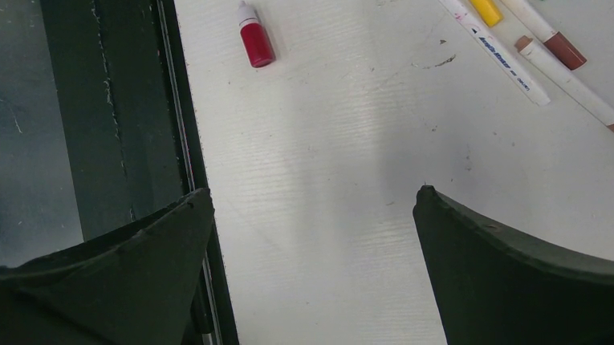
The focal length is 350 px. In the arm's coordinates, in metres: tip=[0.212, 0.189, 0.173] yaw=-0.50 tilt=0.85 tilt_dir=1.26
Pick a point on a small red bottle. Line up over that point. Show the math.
Small red bottle: at (252, 32)
Where the gripper would land: (353, 166)
Gap right in the image ~ -0.084 m
Gap up in the image ~ 0.116 m
Image right, in the arm's axes = (cos(yaw), sin(yaw)) = (cos(-0.50), sin(-0.50)) = (0.878, -0.479)
Image up, in the arm's axes = (-sin(yaw), cos(yaw)) = (0.479, 0.878)
Move = gap right * image right + gap up * image up = -0.084 * (0.878, -0.479) + 0.116 * (0.479, 0.878) = (-0.018, 0.142) m
Target = tip + move = (0.212, 0.189) + (-0.018, 0.142) = (0.194, 0.331) m
Distance to move = sqrt((-0.018)**2 + 0.142**2) = 0.143 m
Lined up before the move (within 0.02 m)? 0.143 >= 0.02, so no
